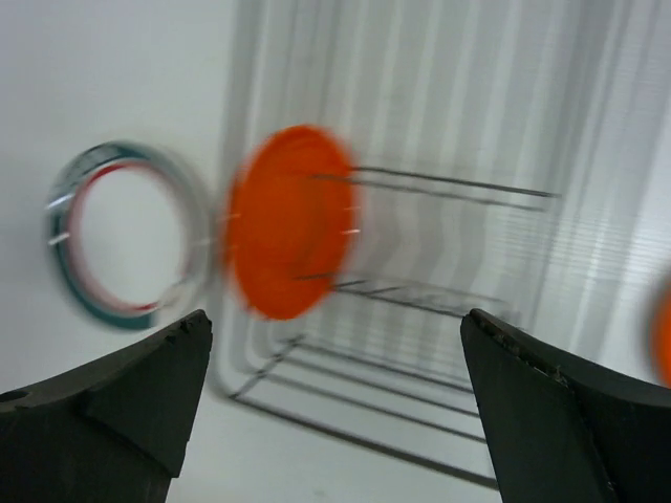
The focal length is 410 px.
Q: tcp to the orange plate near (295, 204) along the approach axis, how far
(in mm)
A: 149 mm.
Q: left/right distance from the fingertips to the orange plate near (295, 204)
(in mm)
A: Left 30 mm.
